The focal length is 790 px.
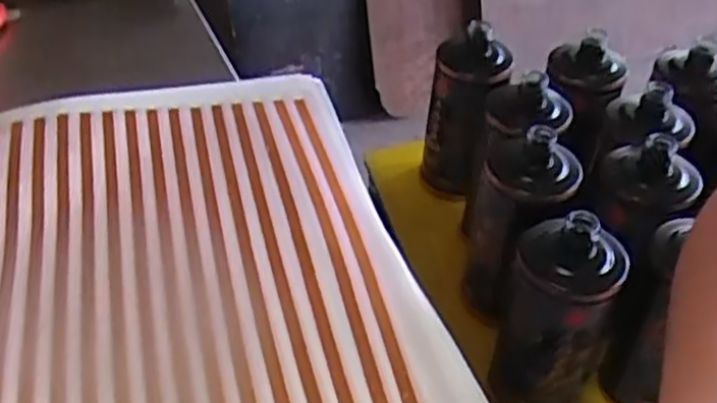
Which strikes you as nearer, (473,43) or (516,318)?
(516,318)

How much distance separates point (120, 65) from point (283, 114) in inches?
6.55

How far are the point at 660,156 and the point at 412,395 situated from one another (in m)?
0.446

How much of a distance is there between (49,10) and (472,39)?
422 mm

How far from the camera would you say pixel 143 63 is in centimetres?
57.4

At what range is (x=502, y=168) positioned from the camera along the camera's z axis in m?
0.688

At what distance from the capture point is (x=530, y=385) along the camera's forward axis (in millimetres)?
637

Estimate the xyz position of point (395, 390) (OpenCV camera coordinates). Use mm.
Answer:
(15, 78, 324)

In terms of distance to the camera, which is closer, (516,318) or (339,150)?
(339,150)

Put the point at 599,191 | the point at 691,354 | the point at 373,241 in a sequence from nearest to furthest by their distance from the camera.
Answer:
the point at 691,354 → the point at 373,241 → the point at 599,191

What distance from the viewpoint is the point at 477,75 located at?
2.693 feet

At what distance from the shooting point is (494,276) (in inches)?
27.77

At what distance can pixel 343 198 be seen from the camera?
0.412 metres

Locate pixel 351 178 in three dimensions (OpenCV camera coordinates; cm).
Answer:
(-0.4, -1.2, 42.5)

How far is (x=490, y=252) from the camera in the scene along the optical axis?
0.708m

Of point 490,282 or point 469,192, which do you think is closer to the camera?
point 490,282

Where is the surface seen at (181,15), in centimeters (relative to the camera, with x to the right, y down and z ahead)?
(-12.9, -13.6, 56.8)

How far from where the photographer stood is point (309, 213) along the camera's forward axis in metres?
0.401

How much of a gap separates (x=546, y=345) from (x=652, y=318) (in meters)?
0.086

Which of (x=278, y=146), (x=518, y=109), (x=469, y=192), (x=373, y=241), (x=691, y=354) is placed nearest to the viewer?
(x=691, y=354)

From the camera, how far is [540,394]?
645mm

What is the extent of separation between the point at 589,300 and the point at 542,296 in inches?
1.31

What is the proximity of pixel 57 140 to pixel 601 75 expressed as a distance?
0.596 metres
